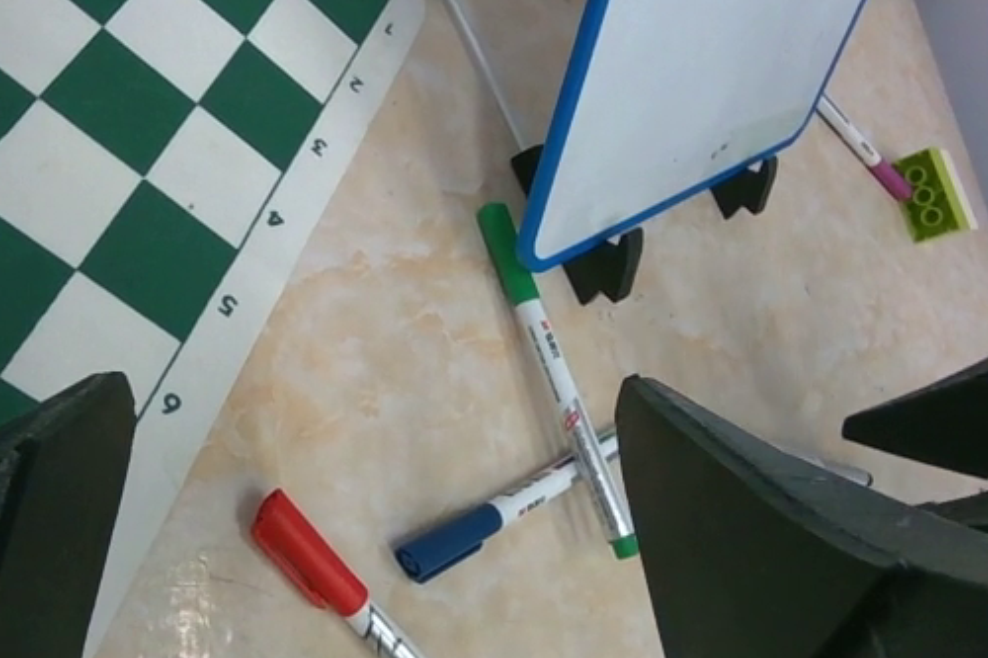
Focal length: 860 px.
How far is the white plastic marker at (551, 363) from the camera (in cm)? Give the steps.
Actual span ≈ 14.2 cm
Opposite edges: (488, 204), (629, 556)
Apparent span = √((629 - 488)² + (556 - 204)²) = 379 px
Depth = focal length · actual span / apparent span = 860 · 14.2 / 379 = 32.2 cm
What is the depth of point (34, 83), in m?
0.25
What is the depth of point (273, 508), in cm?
24.0
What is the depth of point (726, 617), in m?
0.10
